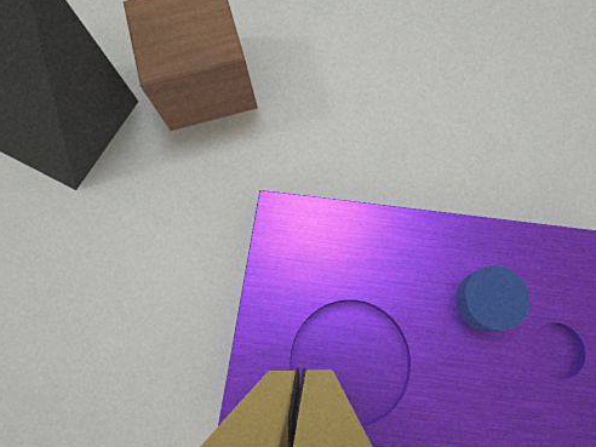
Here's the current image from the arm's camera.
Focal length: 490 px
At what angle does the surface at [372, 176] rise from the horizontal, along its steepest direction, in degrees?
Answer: 0°
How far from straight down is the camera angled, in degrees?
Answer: 15°
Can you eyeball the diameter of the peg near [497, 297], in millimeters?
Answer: 22 mm
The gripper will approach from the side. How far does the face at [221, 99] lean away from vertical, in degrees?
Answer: 0°
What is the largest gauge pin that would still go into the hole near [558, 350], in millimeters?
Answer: 19 mm
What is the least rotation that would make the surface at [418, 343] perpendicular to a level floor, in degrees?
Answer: 90°
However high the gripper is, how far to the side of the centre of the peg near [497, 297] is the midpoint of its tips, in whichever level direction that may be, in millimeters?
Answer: 70 mm
